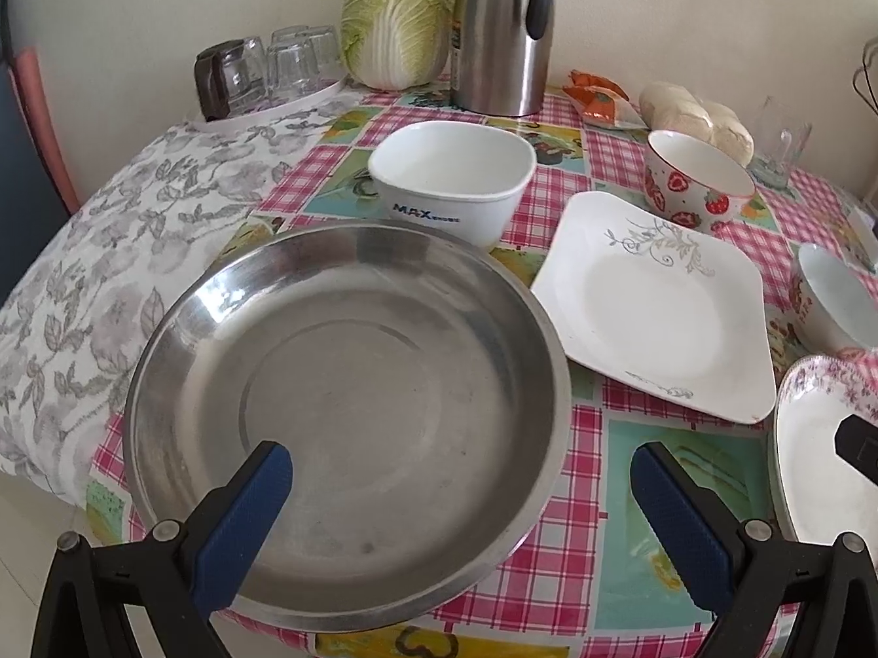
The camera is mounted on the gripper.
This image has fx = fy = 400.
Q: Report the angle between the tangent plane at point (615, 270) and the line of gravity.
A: 87°.
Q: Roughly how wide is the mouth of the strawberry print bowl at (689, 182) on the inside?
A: 110 millimeters.
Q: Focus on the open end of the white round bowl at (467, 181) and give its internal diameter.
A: 107 millimeters.
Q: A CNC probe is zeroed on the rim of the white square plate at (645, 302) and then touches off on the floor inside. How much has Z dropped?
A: 23 millimeters.
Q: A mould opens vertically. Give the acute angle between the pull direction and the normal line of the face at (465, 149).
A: 76°.
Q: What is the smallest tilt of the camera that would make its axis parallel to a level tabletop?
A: 53°.
